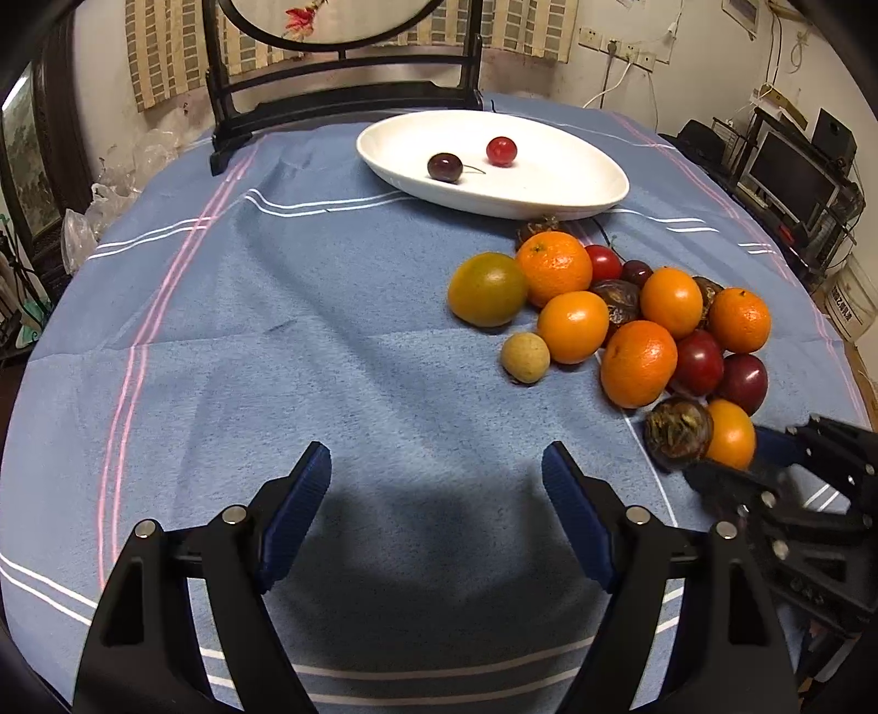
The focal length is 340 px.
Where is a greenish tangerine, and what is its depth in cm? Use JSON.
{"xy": [487, 289], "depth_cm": 15.5}
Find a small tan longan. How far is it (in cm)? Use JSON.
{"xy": [524, 357], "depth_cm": 14.7}
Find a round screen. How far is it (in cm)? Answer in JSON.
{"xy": [340, 104], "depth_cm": 33.8}
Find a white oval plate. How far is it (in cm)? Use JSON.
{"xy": [549, 206], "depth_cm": 19.1}
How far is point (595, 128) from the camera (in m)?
0.45
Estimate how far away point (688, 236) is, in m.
0.26
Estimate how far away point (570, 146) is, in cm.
30.5
